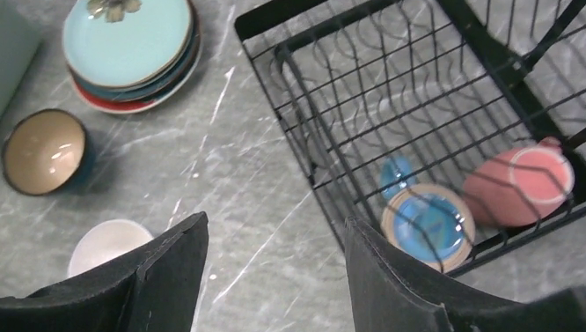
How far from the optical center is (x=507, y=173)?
373 millimetres

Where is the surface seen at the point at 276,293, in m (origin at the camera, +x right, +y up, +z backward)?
(-0.021, -0.162, -0.482)

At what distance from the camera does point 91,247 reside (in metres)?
0.47

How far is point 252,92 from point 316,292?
0.974 ft

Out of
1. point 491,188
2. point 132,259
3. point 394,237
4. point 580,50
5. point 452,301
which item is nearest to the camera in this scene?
point 452,301

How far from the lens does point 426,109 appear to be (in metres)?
0.52

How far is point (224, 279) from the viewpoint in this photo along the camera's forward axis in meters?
0.49

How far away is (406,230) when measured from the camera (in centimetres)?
34.9

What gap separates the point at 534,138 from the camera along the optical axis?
1.631 feet

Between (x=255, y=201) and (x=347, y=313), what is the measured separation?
18.7 centimetres

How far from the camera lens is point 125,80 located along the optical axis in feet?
1.78

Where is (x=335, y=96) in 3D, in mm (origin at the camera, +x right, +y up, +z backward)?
(59, 96, -531)

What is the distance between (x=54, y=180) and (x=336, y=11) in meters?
0.49

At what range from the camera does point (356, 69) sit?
539 millimetres

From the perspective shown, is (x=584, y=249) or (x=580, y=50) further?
(x=580, y=50)

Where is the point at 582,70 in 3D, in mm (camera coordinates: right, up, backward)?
(392, 130, -520)

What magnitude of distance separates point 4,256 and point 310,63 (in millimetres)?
525

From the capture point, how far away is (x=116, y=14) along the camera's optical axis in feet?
1.92

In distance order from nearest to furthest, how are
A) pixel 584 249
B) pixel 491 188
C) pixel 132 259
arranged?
pixel 132 259
pixel 491 188
pixel 584 249

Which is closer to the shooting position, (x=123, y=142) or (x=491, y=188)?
(x=491, y=188)

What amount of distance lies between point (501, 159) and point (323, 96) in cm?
25.0

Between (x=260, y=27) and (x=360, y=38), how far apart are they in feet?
0.49

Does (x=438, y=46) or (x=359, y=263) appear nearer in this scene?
(x=359, y=263)
